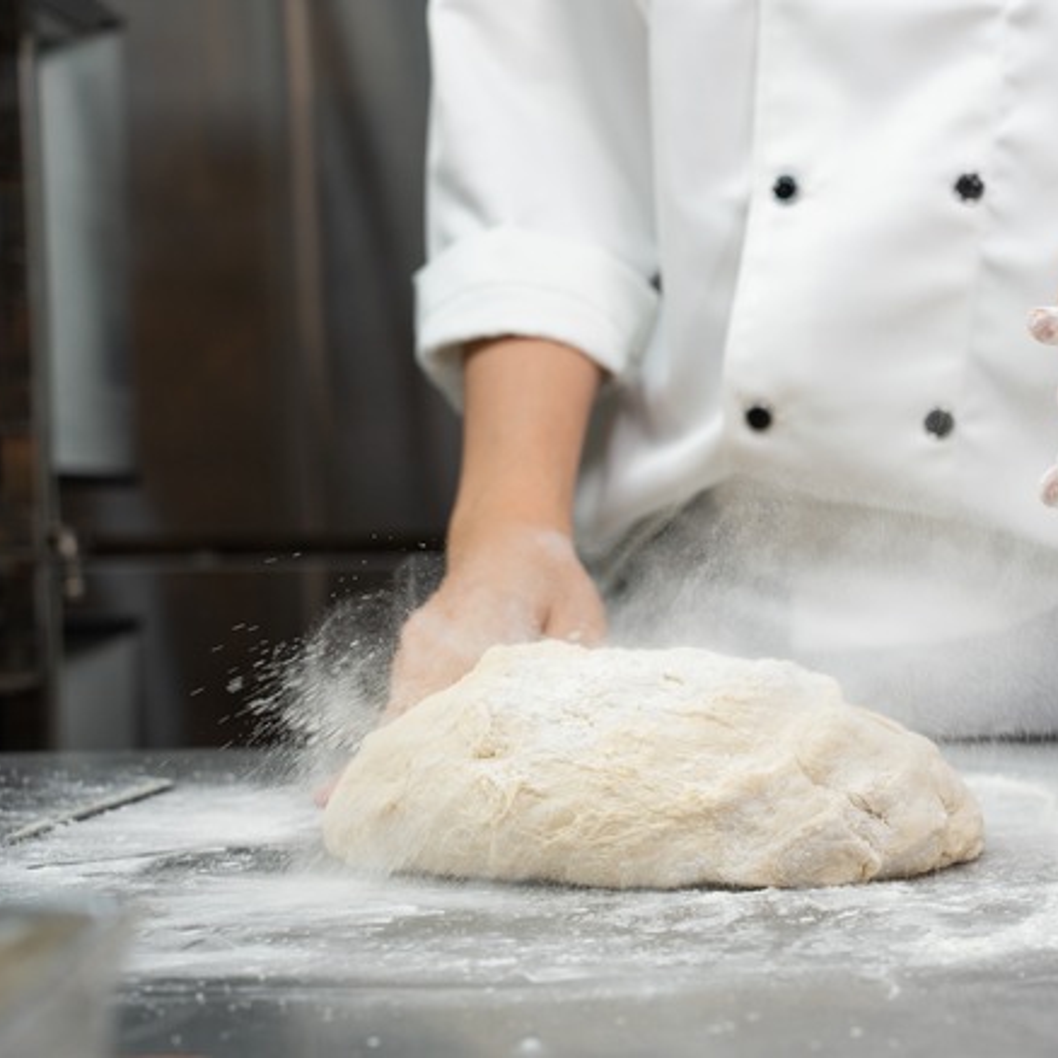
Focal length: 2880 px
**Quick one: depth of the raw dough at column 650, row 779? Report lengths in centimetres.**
approx. 132.4 cm

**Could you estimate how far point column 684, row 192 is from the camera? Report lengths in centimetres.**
approx. 176.6 cm

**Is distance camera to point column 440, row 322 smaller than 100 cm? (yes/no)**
no

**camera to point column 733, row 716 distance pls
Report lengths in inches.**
approx. 53.8 in

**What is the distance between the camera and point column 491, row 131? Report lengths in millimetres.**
approx. 1829 mm

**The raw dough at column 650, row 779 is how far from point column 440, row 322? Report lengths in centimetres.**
approx. 53.4 cm

